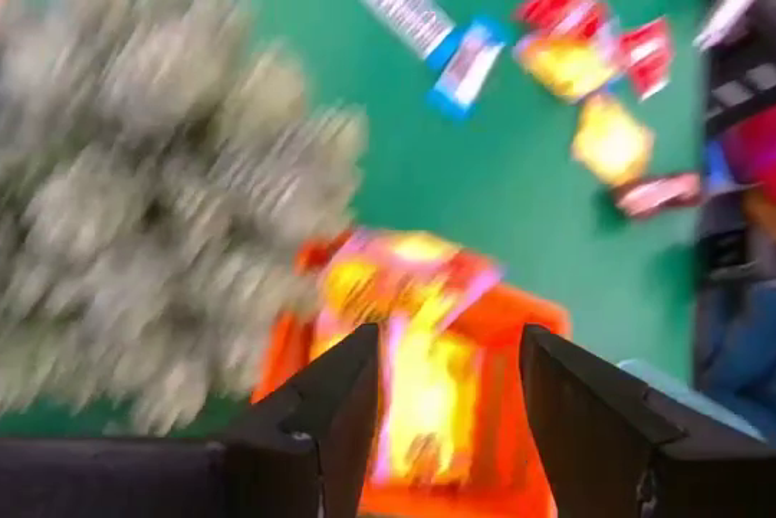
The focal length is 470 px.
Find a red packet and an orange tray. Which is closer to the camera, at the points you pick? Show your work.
Red packet: pixel (645, 48), depth ≈ 48.8 cm
Orange tray: pixel (509, 494), depth ≈ 23.9 cm
Depths: 23.9 < 48.8
Closer: orange tray
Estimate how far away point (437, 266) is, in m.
0.217
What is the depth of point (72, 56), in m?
0.109
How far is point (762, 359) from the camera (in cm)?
63.8
